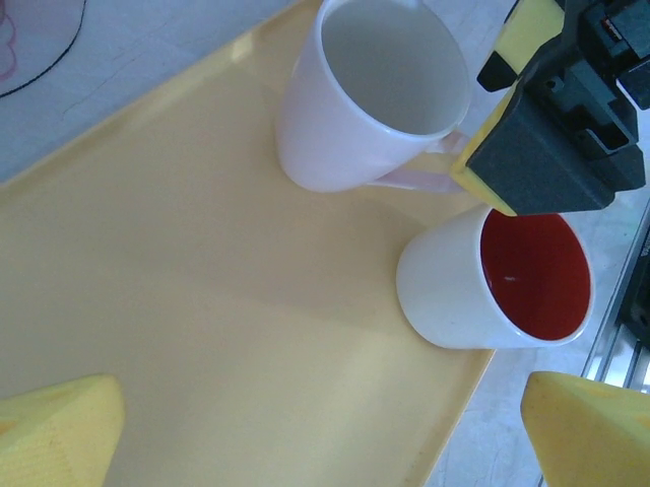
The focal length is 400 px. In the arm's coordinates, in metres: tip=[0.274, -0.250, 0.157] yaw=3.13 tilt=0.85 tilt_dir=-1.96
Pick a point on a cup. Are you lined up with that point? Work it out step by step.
Cup: at (504, 279)
Where the gripper would land if it went straight down: (224, 385)
Gap right in the picture ≈ 0.185 m
Gap up in the picture ≈ 0.066 m
Picture right, in the arm's axes = (cos(yaw), sin(yaw)) = (cos(3.13), sin(3.13)) = (-1.000, 0.012)
Picture up, in the arm's axes = (-sin(yaw), cos(yaw)) = (-0.012, -1.000)
Move = gap right · picture right + gap up · picture up = 0.185 · (-1.000, 0.012) + 0.066 · (-0.012, -1.000) = (-0.186, -0.064) m
Target = tip + move = (0.274, -0.250) + (-0.186, -0.064) = (0.088, -0.314) m
Length of the move = √((-0.186)² + (-0.064)²) = 0.197 m
Lined up (within 0.02 m)? 0.197 ≥ 0.02, so no
